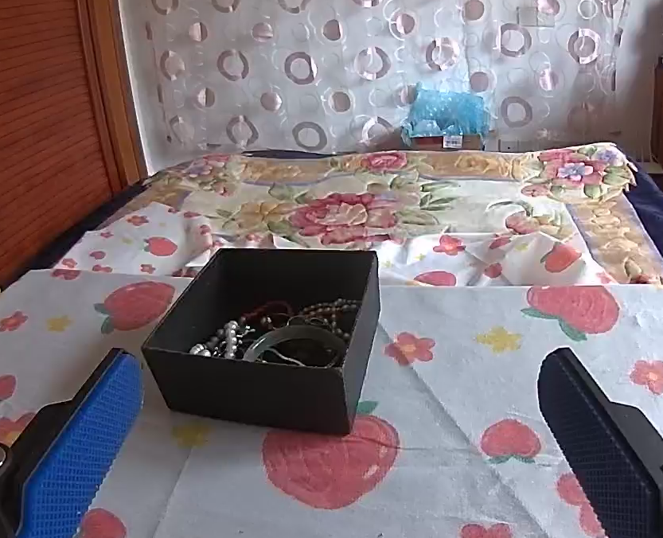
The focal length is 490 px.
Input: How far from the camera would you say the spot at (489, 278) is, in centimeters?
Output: 85.8 centimeters, roughly.
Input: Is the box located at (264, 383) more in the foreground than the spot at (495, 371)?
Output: yep
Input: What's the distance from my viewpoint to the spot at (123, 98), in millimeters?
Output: Looks like 2156 millimeters.
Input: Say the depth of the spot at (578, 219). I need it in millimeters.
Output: The spot at (578, 219) sits about 1052 millimeters away.
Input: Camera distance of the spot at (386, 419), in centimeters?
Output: 29.2 centimeters from the camera.
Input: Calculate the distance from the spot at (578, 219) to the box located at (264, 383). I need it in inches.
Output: About 39.8 inches.
